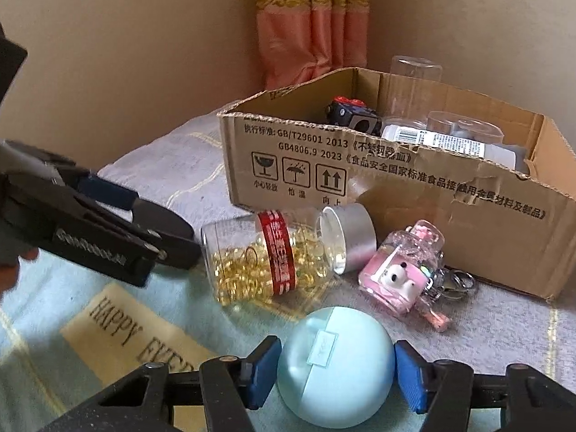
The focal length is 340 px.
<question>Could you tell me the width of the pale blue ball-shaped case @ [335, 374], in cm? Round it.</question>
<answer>5 cm</answer>
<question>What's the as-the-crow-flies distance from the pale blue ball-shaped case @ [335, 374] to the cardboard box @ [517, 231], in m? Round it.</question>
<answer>0.13 m</answer>
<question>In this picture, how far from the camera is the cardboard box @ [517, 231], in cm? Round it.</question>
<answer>17 cm</answer>
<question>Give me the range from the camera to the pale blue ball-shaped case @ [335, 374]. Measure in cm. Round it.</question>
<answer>12 cm</answer>
